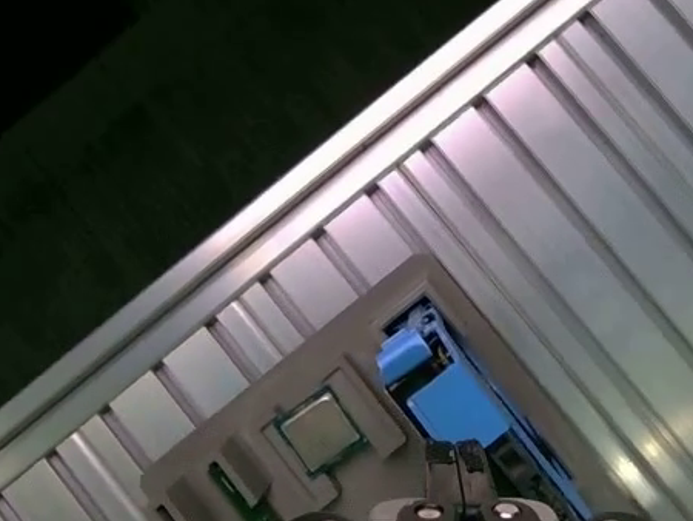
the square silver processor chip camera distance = 32 cm.
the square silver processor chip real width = 3 cm.
